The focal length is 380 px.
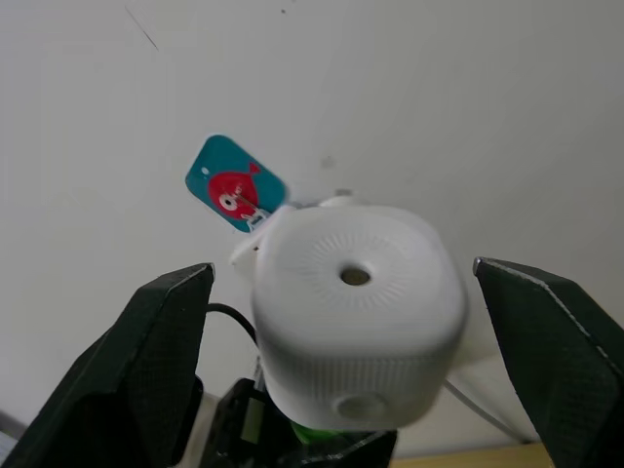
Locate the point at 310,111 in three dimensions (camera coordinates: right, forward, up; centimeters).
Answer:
(-0.1, 27.2, 8.6)

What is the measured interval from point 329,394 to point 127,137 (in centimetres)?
32.4

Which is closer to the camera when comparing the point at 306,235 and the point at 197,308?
the point at 197,308

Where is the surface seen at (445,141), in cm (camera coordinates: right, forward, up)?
(9.0, 25.5, 6.0)

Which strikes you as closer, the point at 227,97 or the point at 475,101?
the point at 475,101

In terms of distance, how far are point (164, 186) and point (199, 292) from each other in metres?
0.297

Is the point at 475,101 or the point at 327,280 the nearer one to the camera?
the point at 327,280

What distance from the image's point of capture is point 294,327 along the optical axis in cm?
8.6

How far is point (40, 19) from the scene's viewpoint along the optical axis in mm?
292

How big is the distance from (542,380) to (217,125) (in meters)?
0.280

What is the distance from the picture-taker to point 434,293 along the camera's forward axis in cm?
9.3

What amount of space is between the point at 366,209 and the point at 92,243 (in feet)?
1.427

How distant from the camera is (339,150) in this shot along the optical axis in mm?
282

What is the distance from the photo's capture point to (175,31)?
267 millimetres

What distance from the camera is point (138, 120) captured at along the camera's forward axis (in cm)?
32.1

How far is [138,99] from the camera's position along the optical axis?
309 millimetres

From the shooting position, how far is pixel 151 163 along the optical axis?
34.5cm

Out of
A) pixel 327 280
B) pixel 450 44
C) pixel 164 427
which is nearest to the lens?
pixel 164 427

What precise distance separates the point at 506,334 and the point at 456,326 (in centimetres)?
1.1

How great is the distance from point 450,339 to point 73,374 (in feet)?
0.249

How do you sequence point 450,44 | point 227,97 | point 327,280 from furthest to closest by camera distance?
point 227,97 > point 450,44 > point 327,280

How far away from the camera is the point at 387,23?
0.740 ft

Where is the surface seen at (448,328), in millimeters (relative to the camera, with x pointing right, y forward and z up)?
(32, 88, -22)
